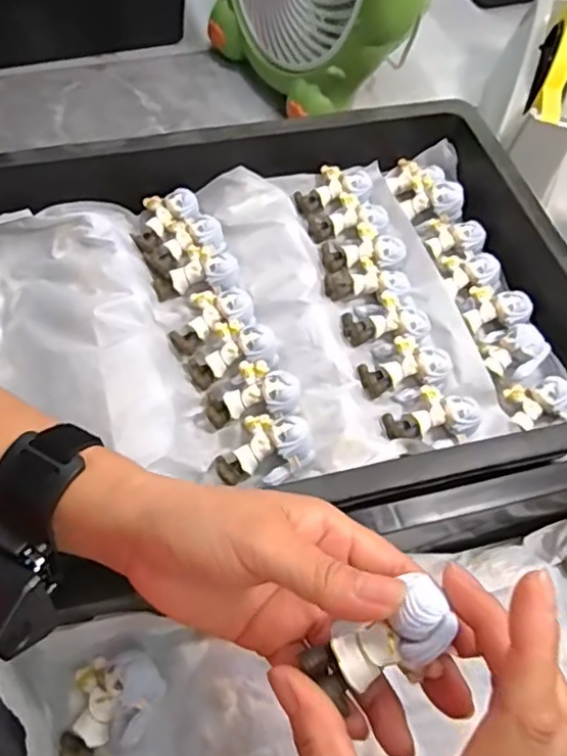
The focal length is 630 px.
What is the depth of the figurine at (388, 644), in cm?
24.4
